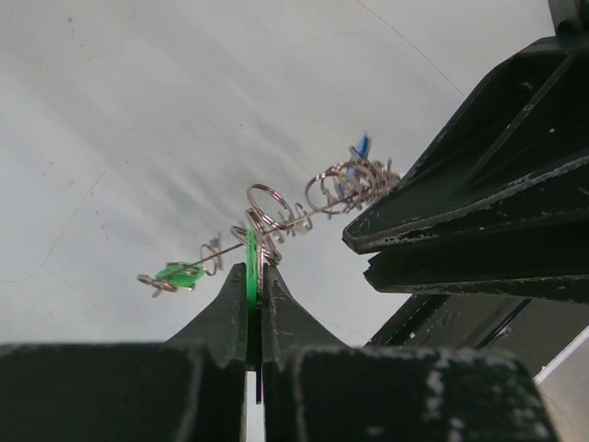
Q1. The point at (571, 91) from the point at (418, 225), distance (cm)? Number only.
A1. 5.3

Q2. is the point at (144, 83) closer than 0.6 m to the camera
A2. yes

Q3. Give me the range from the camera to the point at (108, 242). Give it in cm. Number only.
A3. 38.3

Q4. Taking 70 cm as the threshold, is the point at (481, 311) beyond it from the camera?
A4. no

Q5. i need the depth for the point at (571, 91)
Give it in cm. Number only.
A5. 11.1

